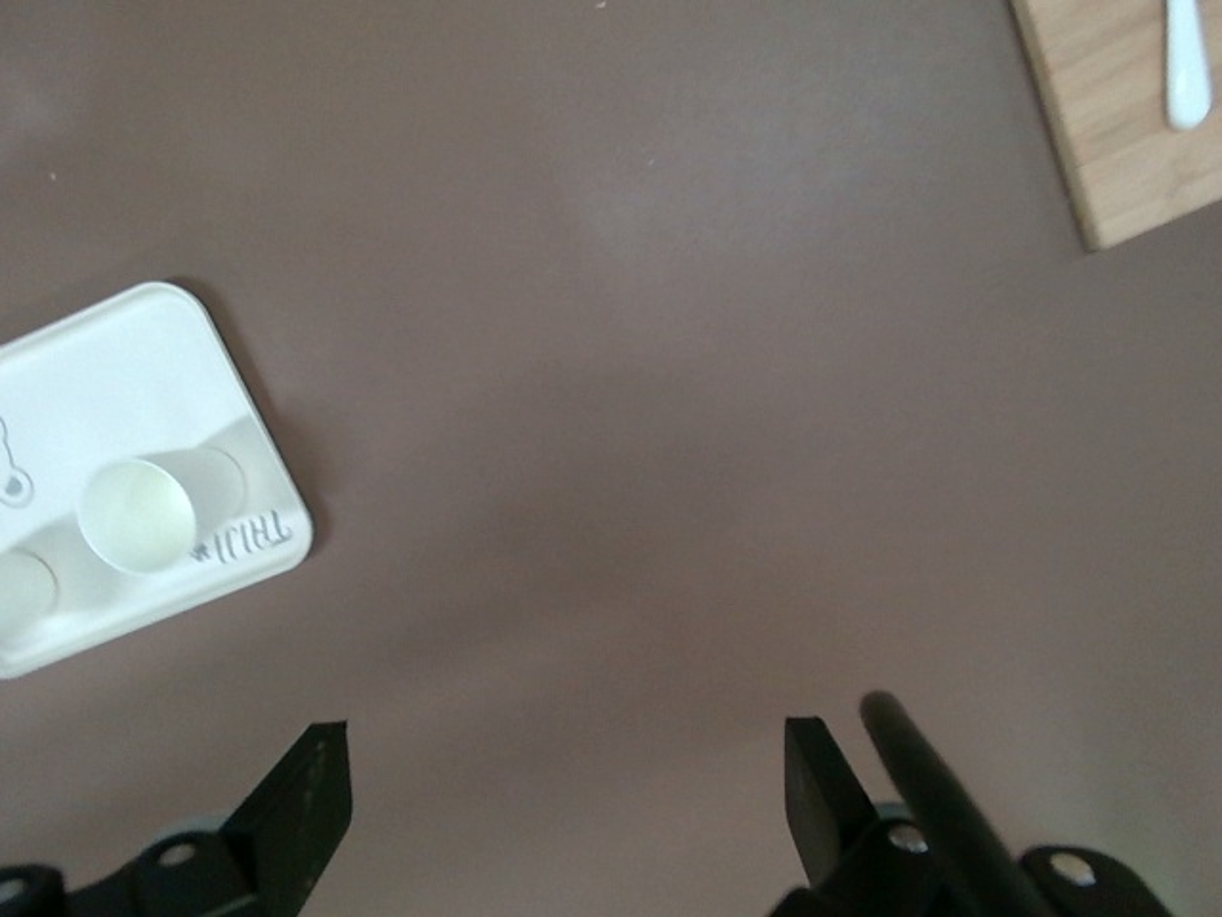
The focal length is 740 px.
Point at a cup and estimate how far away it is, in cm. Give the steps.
Position in the image: (140, 516)
Edge pixels: (139, 457), (187, 553)
Size in pixels = √((187 - 139)² + (553 - 457)²) = 107 px
Real size ≈ 7.0 cm
Distance from the camera = focal length × real size / size in pixels = 740 × 7.0 / 107 = 48.4 cm
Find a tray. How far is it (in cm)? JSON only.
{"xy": [117, 373], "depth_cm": 51.9}
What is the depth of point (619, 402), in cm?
51.7
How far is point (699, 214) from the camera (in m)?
0.49
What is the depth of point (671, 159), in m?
0.48
